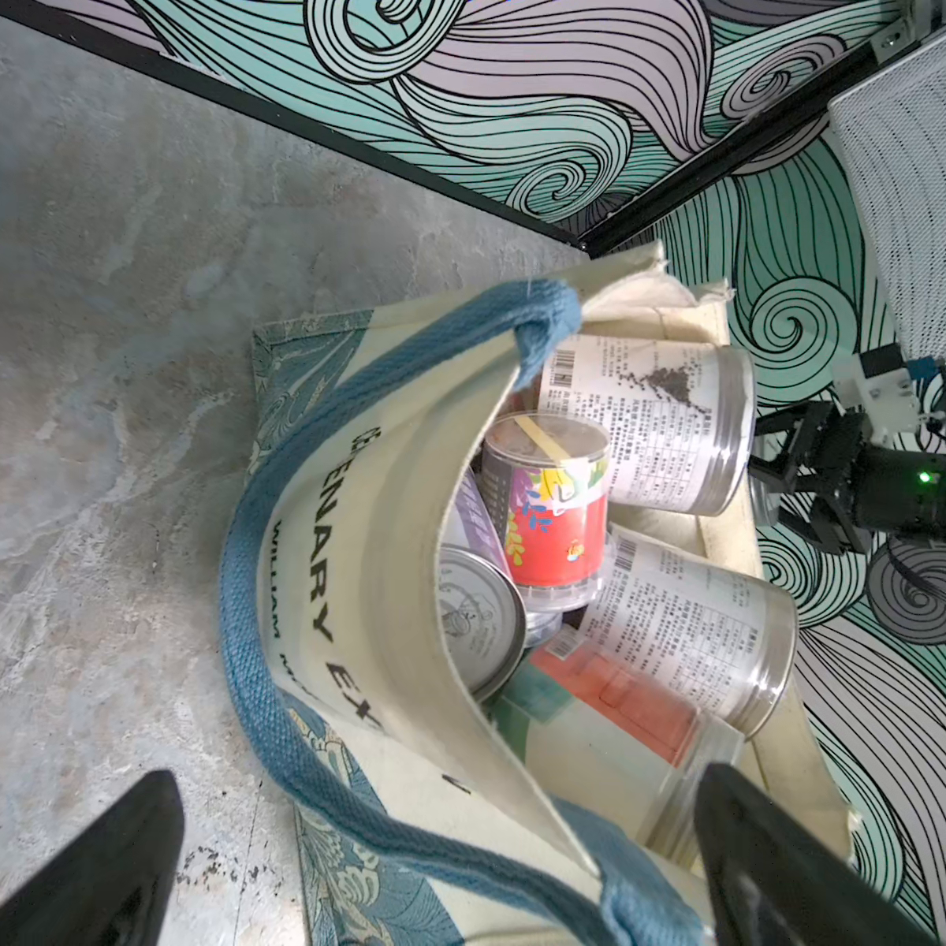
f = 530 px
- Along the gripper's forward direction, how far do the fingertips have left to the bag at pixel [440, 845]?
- 34 mm ahead.
